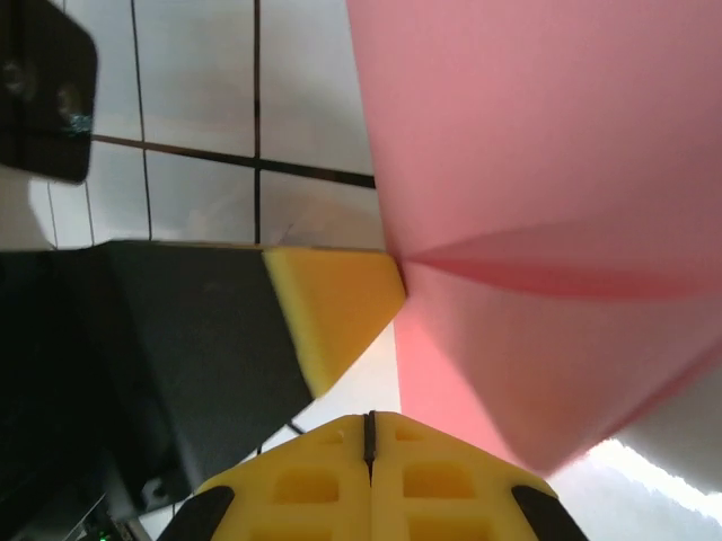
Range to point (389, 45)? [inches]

4.5 inches

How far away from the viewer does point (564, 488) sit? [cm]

10.3 centimetres

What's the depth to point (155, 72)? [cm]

20.3 centimetres

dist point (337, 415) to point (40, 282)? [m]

0.100 metres

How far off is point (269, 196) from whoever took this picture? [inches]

6.3 inches

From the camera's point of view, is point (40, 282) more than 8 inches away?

no

